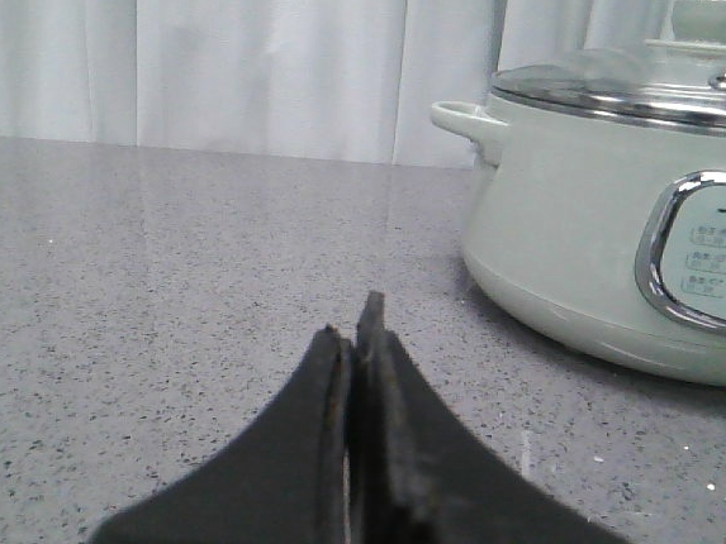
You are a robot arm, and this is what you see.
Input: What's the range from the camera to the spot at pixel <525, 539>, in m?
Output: Around 0.059 metres.
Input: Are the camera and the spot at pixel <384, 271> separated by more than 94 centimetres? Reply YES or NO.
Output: NO
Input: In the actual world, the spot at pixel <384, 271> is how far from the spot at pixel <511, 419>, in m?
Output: Somewhere around 0.177 metres.
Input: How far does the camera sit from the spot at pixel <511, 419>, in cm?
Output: Looks like 29.1 centimetres.
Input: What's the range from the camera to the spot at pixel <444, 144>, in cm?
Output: About 77.2 centimetres from the camera.
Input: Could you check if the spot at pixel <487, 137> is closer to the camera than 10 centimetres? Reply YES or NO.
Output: NO
